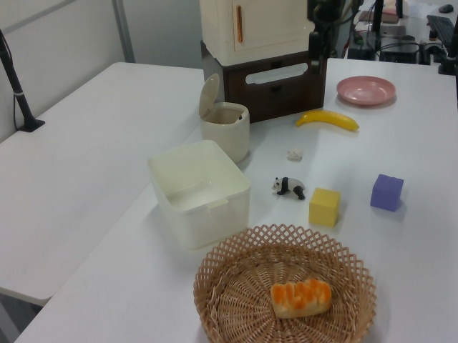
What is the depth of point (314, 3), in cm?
94.8
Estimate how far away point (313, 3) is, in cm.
94.8
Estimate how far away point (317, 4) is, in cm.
94.7
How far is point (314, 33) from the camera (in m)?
0.957
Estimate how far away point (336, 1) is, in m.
0.943
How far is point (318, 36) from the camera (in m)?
0.954
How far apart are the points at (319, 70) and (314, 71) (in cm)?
1.2
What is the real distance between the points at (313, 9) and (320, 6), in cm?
1.8
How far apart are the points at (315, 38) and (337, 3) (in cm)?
8.6
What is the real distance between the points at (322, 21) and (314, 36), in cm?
3.9
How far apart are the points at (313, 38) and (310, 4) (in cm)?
7.4
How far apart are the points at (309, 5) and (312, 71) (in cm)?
14.6
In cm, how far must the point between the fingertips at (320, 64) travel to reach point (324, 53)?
4.4
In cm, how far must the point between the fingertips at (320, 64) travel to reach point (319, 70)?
5.1
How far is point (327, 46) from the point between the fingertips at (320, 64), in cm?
5.3
